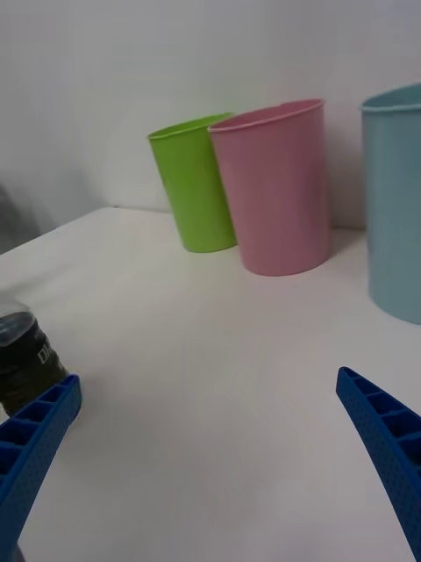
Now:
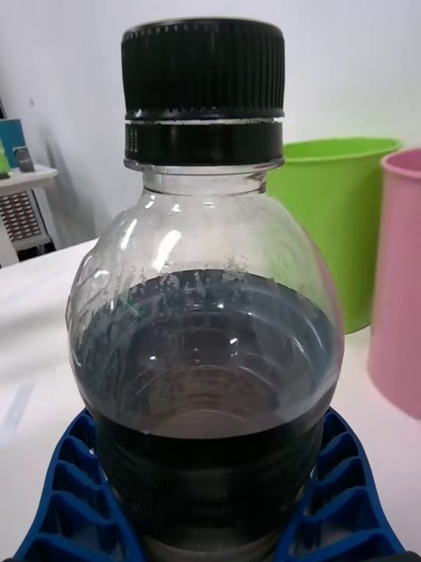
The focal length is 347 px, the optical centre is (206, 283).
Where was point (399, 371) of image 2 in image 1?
[247, 250]
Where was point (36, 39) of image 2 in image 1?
out of view
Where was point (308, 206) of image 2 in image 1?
[180, 164]
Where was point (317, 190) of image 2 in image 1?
[182, 153]
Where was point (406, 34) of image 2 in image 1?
[222, 47]
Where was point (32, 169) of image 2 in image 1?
out of view
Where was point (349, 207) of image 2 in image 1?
[205, 160]
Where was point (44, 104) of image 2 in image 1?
out of view
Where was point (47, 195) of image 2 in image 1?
out of view
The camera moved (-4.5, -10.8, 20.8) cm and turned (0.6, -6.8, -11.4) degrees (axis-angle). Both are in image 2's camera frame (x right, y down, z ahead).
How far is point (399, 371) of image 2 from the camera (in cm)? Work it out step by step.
In image 1: (247, 250)
Lens distortion: small
With the camera's turn undone = (247, 250) rotated by (-0.6, 6.8, 11.4) degrees = (295, 266)
Parallax in y = 266 - 371 = -105 px
Pixels from centre = 266 - 283 = -17 px
Depth = (focal length * move down - pixels from centre * move ahead) / parallax = (347 * (-10.8) - (-17) * 20.8) / (-105) = (-3747.6 - (-353.6)) / (-105) = -3394 / (-105) = 32.3 cm
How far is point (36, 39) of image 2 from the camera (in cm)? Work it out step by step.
In image 1: out of view, so can't triangulate
Depth by eye ≈ 147.4 cm
